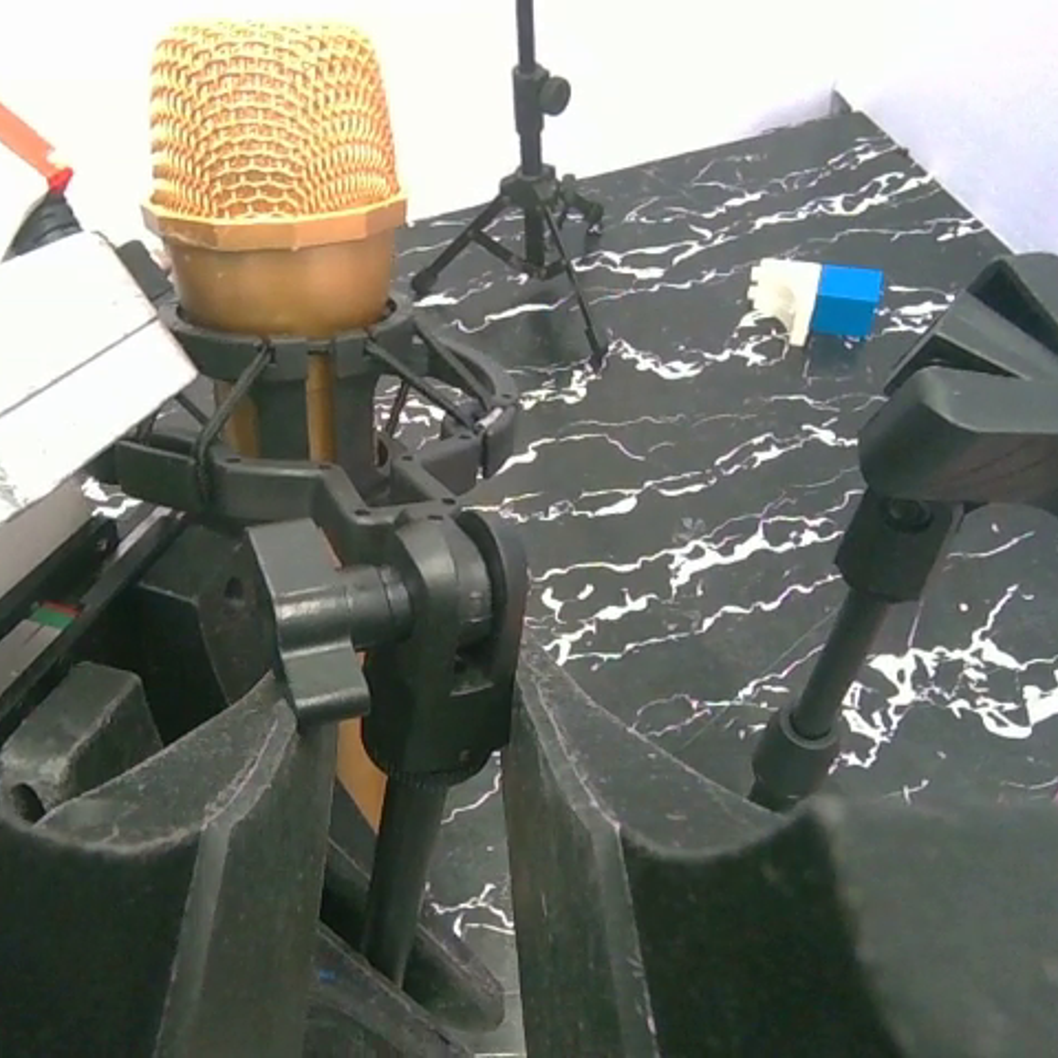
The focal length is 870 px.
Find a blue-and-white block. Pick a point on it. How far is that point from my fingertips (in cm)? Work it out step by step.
Where the fingertips would meet: pixel (417, 653), depth ≈ 14.9 cm
Blue-and-white block: pixel (814, 298), depth ≈ 56.8 cm
Ahead = object depth − fingertip depth = 56.8 − 14.9 = 41.9 cm
Right of the fingertips ≈ 25.8 cm
Down from the fingertips ≈ -17.8 cm
Total distance = √(ahead² + right² + down²) = √(41.9² + 25.8² + (-17.8)²) = 52.3 cm
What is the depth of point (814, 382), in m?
0.56
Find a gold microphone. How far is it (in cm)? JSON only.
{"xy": [276, 210], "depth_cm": 14.5}
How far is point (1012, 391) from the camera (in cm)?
14.6
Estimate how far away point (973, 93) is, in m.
0.62
